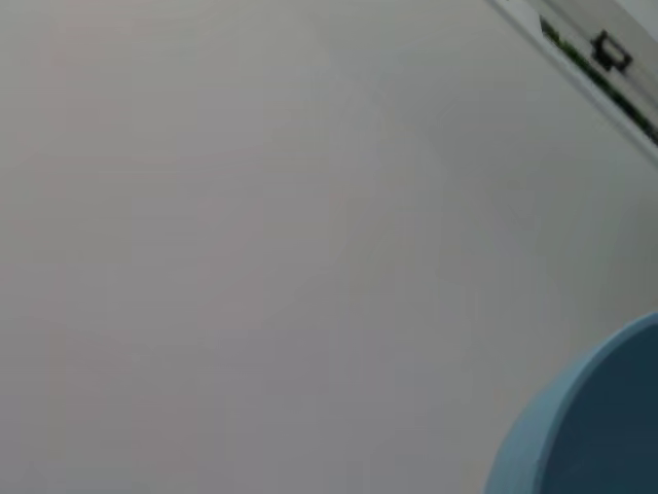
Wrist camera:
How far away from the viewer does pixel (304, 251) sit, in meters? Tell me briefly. About 0.481 m from the camera.
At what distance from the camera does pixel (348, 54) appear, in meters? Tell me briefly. I'd say 0.674 m.
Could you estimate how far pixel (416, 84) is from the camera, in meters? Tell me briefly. The camera is 0.704 m from pixel (416, 84).
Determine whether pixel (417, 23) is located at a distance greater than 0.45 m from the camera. yes
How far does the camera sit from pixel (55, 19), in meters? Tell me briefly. Roughly 0.513 m from the viewpoint.
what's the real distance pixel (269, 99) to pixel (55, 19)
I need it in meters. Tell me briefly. Roughly 0.186 m in a straight line.
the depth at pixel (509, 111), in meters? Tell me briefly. It's about 0.764 m away.
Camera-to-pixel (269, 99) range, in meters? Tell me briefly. 0.573 m.
